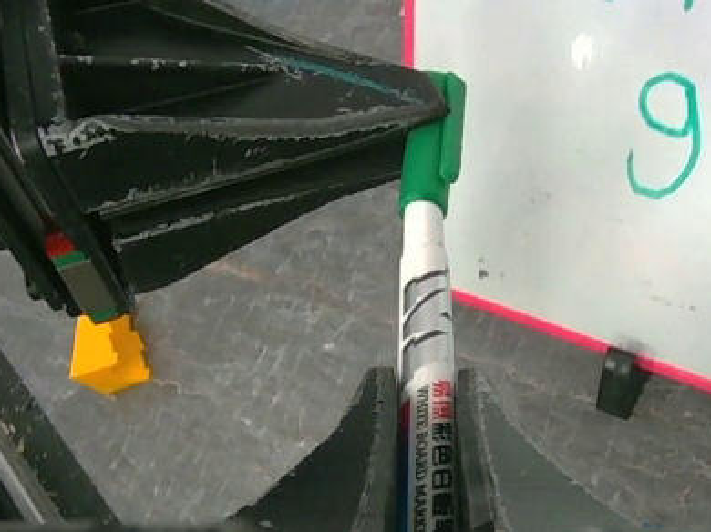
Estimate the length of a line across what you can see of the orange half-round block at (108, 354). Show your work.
Physical size ~ 4.3 cm
Opposite edges: (72, 354), (143, 354)
Size in the image = 143 - 72 = 71 px
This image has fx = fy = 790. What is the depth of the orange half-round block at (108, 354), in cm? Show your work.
Distance from the camera = focal length * physical size / size in the image = 790 * 4.3 / 71 = 47.8 cm
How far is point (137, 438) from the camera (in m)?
0.494
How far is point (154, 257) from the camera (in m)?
0.179
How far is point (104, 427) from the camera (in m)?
0.510
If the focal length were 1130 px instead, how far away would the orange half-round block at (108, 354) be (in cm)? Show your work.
Distance from the camera = focal length * physical size / size in the image = 1130 * 4.3 / 71 = 68.4 cm
